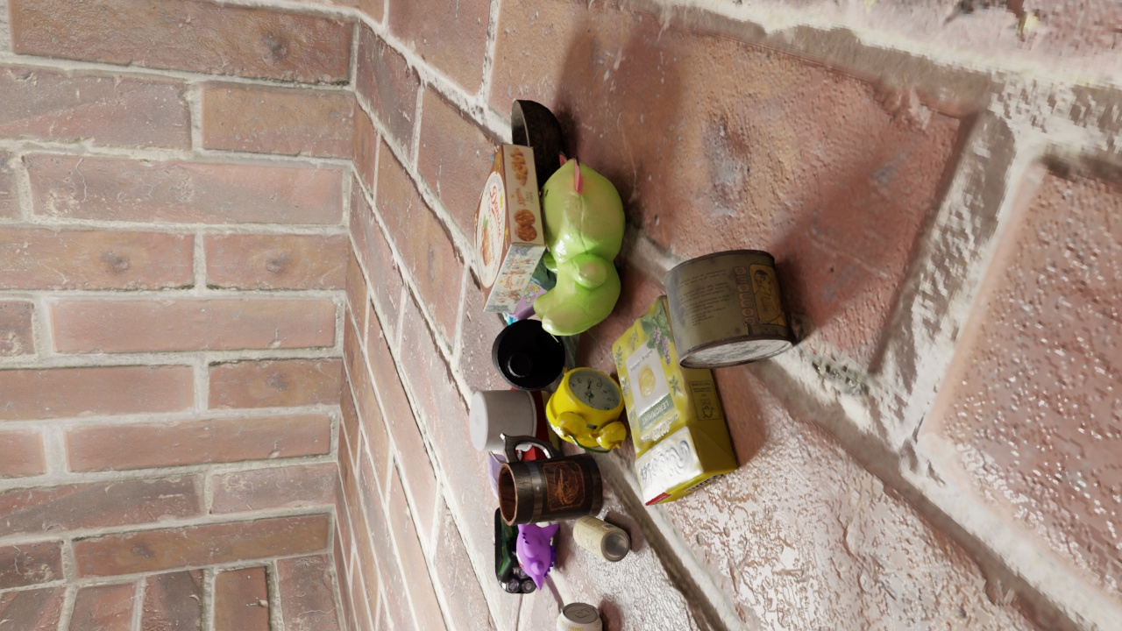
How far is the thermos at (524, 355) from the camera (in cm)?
99.7
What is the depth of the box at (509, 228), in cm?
108.6
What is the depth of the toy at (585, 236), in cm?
90.0
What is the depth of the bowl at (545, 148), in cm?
104.9
